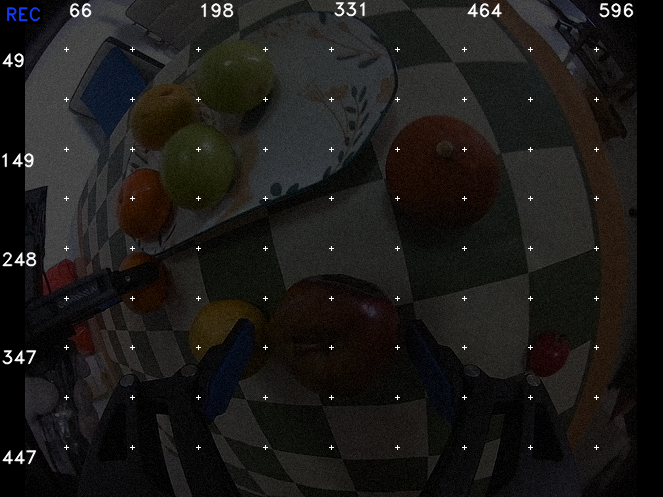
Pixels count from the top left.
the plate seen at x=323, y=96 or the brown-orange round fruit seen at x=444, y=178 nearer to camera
The brown-orange round fruit.
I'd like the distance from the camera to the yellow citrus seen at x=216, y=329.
Approx. 12.1 cm.
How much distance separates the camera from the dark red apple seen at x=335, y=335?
Approx. 9.1 cm.
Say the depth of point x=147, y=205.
Approx. 13.9 cm.
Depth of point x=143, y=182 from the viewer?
Approx. 13.5 cm.
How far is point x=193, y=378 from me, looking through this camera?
Approx. 6.6 cm.
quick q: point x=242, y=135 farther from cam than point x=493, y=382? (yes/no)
Yes.
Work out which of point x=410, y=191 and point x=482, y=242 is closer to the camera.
Point x=410, y=191.
